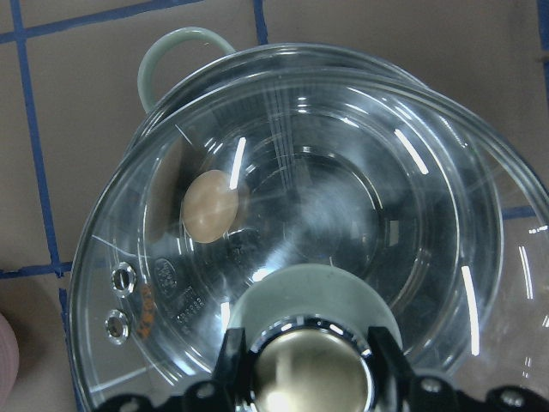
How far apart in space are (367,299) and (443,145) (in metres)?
0.10

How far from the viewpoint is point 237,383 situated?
12.7cm

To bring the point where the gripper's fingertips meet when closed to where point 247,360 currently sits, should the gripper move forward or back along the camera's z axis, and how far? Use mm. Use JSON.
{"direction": "back", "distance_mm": 22}

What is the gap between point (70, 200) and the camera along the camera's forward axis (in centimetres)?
40.4

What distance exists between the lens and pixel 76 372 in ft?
0.67

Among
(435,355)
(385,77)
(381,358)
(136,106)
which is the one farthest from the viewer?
(136,106)

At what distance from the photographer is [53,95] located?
400 mm

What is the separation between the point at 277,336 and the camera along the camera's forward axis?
0.14 metres

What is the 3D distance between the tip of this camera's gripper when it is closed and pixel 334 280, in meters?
0.03

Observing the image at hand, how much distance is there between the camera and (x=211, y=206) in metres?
0.26

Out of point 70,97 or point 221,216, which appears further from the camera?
point 70,97

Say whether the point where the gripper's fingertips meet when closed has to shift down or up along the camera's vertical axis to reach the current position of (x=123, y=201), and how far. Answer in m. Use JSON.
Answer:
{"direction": "up", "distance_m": 0.060}

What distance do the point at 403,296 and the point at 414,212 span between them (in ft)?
0.20

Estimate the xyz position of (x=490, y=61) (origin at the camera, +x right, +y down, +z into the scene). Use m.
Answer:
(0.186, -0.126, 0.346)

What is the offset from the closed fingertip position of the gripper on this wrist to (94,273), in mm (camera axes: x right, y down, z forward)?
(-109, -22, 53)

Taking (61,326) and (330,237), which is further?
(61,326)

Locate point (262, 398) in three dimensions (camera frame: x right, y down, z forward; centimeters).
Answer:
(-0.4, 6.4, 13.3)

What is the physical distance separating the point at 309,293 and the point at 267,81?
108mm

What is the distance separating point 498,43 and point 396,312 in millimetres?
250

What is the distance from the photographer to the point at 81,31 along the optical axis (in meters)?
0.39

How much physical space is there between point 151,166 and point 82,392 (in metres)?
0.12

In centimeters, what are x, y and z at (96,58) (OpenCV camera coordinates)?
(-17.7, -14.5, 39.1)

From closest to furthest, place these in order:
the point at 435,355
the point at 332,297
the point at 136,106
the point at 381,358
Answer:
the point at 381,358, the point at 332,297, the point at 435,355, the point at 136,106

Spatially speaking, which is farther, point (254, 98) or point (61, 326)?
point (61, 326)

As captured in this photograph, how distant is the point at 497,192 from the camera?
0.21m

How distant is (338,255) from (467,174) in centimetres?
10.3

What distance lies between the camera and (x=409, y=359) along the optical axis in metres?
0.26
